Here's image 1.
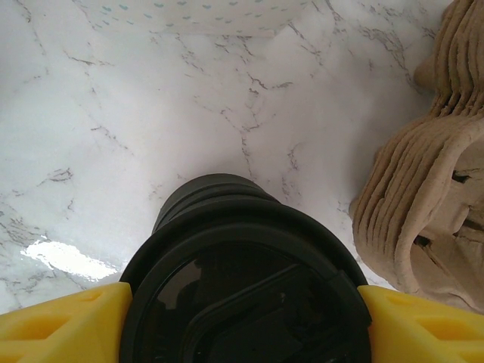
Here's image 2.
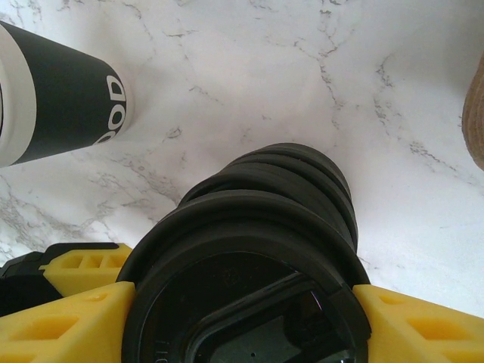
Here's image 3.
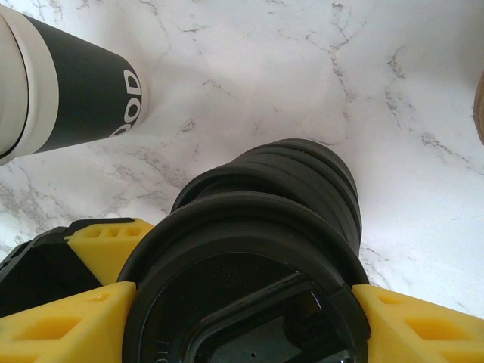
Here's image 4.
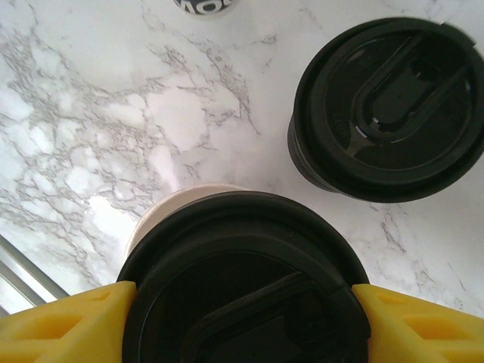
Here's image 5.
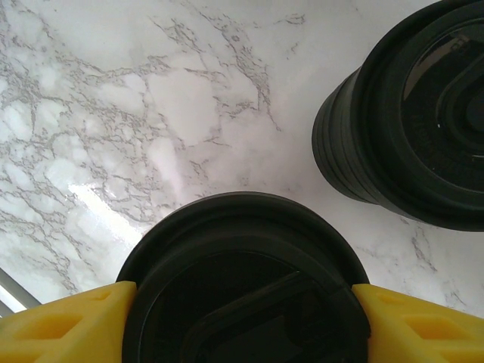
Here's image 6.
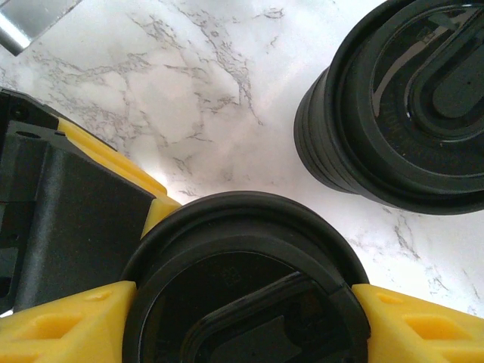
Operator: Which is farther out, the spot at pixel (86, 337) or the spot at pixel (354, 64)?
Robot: spot at pixel (354, 64)
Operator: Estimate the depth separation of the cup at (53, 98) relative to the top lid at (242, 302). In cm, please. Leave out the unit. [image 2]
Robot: 7.8
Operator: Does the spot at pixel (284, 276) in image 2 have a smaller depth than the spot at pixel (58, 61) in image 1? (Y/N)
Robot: Y
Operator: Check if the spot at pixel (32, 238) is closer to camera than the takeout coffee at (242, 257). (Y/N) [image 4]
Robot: N
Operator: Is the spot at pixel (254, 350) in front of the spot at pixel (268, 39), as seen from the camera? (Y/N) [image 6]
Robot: Y
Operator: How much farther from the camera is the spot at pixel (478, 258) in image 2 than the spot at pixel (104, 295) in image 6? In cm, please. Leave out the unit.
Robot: 10.6
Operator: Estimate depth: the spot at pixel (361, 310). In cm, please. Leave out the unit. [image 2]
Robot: 7.9
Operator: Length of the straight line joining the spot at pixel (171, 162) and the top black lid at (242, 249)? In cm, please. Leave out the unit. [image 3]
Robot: 18.5
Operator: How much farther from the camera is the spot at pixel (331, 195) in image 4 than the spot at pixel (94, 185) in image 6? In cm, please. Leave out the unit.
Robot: 14.6
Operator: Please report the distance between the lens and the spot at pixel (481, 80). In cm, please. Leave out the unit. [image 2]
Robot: 12.6
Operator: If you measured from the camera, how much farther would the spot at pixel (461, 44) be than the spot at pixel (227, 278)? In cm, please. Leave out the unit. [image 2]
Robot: 8.4
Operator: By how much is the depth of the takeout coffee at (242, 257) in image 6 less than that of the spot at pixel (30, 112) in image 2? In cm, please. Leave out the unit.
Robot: 6.7
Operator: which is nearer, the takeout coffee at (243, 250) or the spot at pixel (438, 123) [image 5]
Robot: takeout coffee at (243, 250)
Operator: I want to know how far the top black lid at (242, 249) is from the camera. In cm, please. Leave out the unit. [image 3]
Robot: 8.1
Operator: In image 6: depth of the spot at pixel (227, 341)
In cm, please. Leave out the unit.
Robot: 8.3
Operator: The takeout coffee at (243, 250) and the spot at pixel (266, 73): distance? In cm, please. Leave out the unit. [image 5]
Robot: 16.2
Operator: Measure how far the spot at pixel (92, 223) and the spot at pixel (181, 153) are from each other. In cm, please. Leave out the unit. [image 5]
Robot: 8.1
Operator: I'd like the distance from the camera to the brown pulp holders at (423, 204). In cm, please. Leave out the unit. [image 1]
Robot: 13.7
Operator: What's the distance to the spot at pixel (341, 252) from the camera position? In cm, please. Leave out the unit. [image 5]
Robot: 9.4
